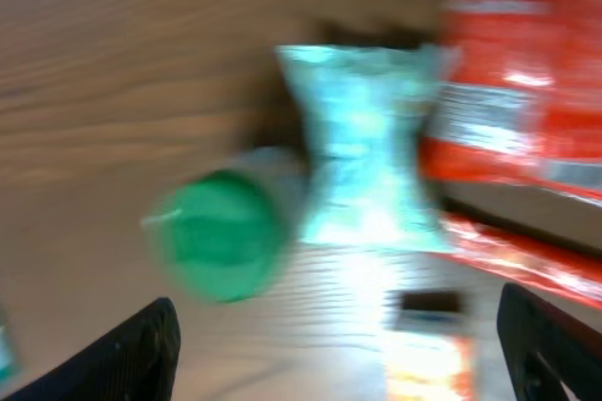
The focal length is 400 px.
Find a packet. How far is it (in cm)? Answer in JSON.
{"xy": [363, 88], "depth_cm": 20.4}
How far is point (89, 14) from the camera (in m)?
0.274
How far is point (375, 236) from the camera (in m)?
0.234
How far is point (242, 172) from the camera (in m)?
0.201
